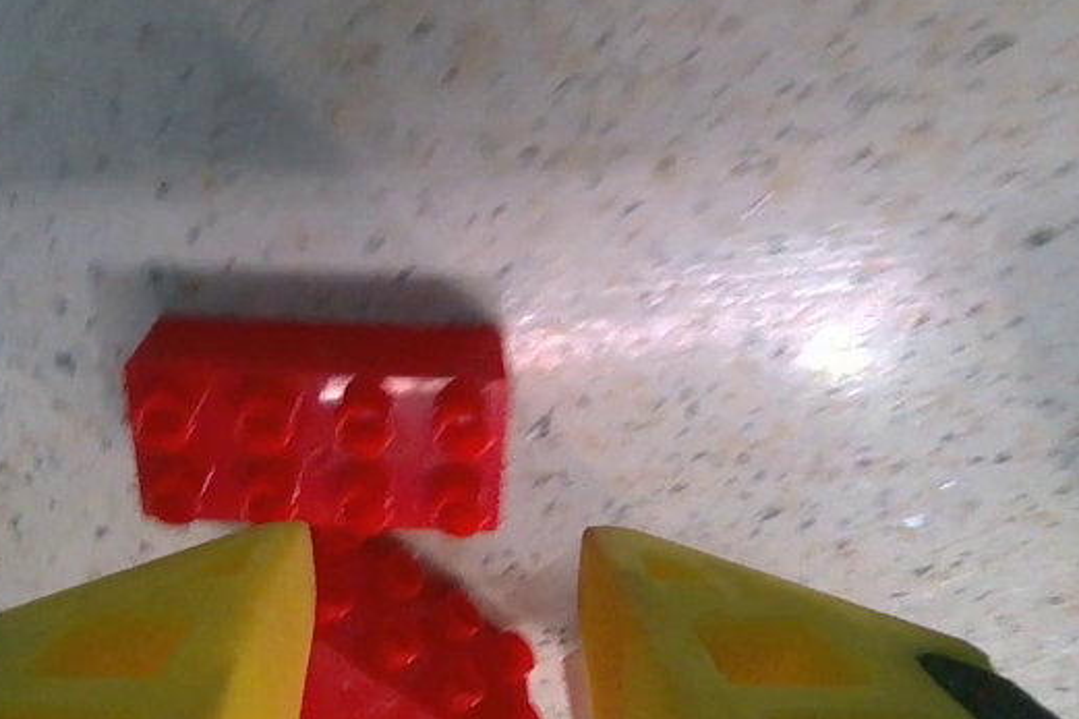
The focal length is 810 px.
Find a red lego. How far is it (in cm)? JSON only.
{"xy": [353, 427], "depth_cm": 13.1}
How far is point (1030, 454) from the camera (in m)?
0.157
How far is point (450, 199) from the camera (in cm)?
13.8
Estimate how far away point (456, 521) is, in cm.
13.6
